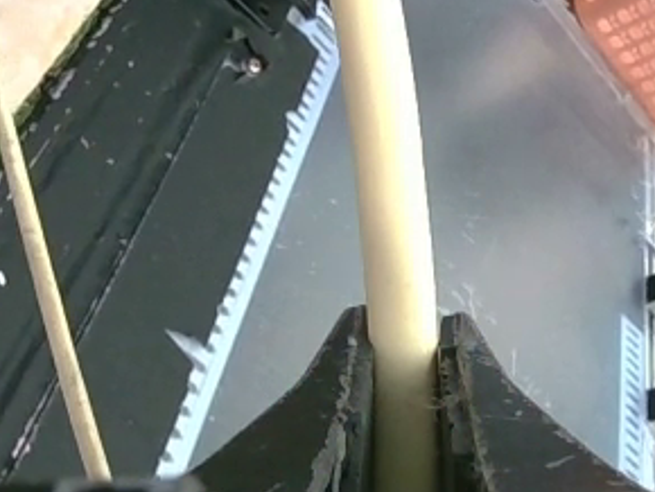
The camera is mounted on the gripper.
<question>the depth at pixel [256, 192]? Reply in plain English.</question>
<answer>Pixel [256, 192] sits about 46.4cm away.</answer>
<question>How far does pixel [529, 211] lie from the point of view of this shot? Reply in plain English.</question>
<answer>67.5cm.</answer>
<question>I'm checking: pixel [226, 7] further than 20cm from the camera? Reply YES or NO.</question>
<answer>YES</answer>
